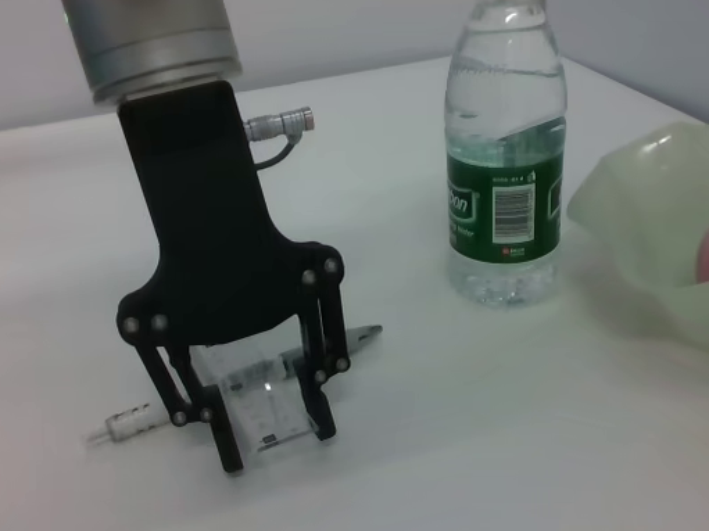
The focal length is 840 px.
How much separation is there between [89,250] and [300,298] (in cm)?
27.7

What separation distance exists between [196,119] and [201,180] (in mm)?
20

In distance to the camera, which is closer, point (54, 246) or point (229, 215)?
point (229, 215)

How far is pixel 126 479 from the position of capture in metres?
0.354

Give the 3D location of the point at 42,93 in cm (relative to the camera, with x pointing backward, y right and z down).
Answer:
(-77.2, -27.6, -15.2)

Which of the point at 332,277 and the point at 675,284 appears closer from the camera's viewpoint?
the point at 332,277

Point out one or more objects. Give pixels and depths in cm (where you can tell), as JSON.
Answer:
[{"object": "clear ruler", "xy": [254, 397]}, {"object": "pen", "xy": [136, 418], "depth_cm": 37.6}]

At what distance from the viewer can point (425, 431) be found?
0.362m

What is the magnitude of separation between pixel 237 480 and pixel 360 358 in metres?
0.094

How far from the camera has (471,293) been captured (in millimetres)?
447

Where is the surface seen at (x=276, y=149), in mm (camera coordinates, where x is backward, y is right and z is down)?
(-670, -61, -92)

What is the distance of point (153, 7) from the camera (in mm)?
259

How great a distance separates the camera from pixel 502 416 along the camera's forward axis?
1.199ft

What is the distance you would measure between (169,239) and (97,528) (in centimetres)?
12.5

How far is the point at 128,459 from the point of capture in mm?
364

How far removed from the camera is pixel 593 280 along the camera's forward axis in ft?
1.502

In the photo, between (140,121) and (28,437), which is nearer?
(140,121)

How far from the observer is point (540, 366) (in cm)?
39.5
